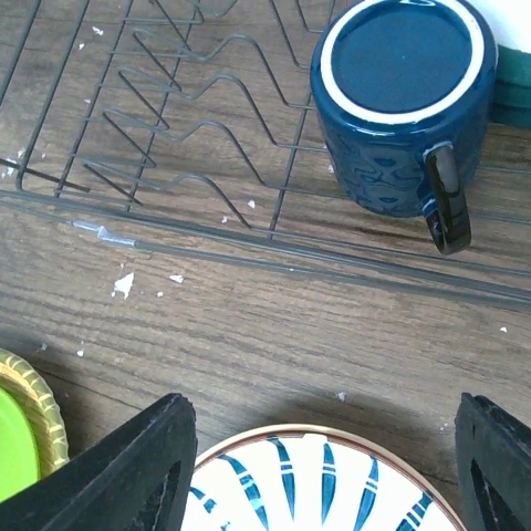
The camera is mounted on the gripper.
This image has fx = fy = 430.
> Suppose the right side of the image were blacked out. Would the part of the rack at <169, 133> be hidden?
No
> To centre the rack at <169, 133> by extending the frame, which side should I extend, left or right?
Left
